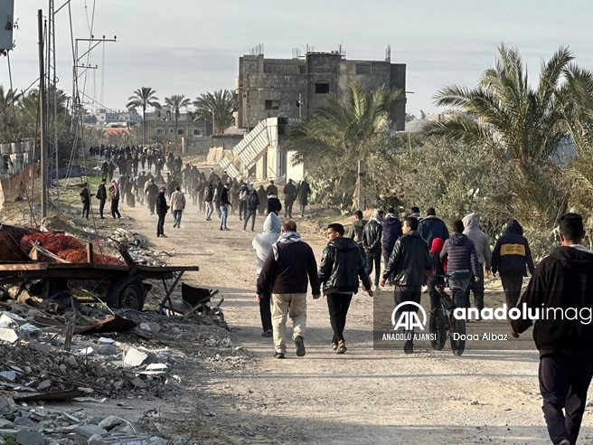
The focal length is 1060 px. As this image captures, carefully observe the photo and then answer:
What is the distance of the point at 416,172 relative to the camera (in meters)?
30.2

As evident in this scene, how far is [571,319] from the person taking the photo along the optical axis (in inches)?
280

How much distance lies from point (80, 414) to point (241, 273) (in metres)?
14.0

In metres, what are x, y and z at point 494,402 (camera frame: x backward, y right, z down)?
(-10.11, 1.90, 1.72)

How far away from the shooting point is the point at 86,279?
15.0m

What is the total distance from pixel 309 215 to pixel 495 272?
2649 centimetres

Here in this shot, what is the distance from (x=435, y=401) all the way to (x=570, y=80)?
13.8m

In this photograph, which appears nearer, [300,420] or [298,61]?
[300,420]

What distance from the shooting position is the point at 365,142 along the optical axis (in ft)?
134

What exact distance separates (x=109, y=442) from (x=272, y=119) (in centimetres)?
5073

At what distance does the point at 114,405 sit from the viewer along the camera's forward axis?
32.2 feet

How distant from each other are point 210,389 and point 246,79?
69.3m

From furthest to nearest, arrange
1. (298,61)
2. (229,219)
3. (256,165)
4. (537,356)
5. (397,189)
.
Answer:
(298,61) → (256,165) → (229,219) → (397,189) → (537,356)

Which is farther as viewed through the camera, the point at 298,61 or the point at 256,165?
the point at 298,61

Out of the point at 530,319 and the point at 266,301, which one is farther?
the point at 266,301

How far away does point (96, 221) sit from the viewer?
121 ft

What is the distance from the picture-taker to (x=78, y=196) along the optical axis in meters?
50.3

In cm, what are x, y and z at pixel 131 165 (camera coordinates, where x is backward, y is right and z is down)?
(-6438, -1003, -344)

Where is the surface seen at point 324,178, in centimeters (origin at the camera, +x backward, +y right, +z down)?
(-4384, 114, -182)

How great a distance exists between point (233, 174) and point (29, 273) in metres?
49.3

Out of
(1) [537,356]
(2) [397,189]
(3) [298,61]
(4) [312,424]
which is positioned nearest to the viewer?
(4) [312,424]

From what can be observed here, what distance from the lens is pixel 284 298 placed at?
12604 millimetres

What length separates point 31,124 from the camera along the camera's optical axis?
7256 centimetres
